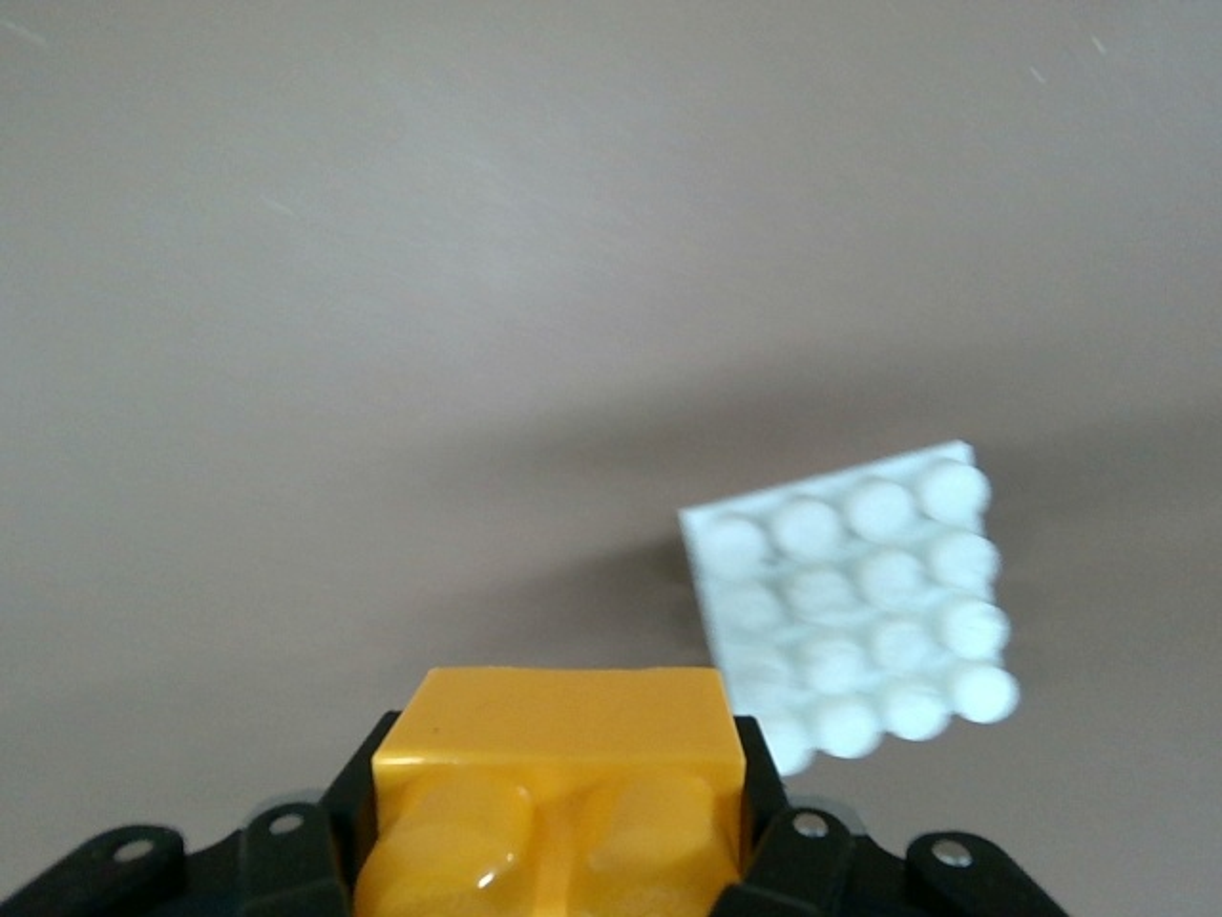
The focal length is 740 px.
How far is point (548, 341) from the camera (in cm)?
30.8
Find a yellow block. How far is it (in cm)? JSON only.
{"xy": [545, 793], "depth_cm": 12.2}
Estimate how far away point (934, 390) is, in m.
0.32
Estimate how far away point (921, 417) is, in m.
0.32
